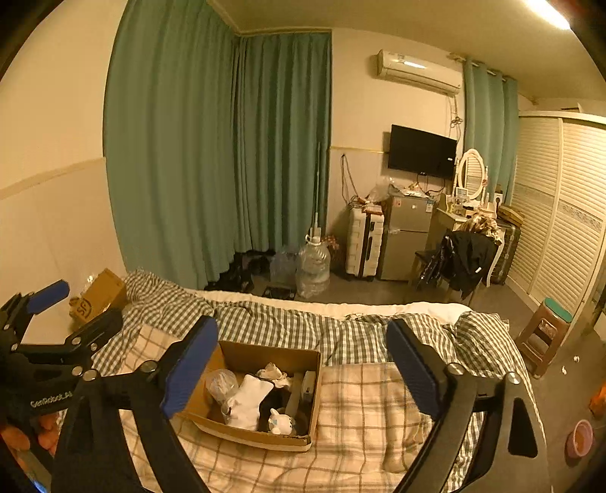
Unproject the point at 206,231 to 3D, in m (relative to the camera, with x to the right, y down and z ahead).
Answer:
(-0.765, -0.190, 1.735)

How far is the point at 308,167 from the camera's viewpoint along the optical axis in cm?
209.9

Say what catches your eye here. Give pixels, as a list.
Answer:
- stool [545, 330]

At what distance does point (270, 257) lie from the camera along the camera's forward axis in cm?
246.7

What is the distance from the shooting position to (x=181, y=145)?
1252 millimetres

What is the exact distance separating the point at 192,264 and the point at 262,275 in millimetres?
775

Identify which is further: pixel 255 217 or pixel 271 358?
pixel 255 217

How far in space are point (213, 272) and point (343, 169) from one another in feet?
5.057

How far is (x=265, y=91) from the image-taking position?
182.4 centimetres

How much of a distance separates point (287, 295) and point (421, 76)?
2434mm

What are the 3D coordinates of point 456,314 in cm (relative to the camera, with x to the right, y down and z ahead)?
(54.2, 21.0, 67.4)

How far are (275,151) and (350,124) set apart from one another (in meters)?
0.780

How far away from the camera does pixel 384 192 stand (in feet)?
7.138

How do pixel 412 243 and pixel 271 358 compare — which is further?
pixel 412 243

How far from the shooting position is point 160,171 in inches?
42.79

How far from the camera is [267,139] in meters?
2.053

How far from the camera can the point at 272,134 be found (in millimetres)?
2019
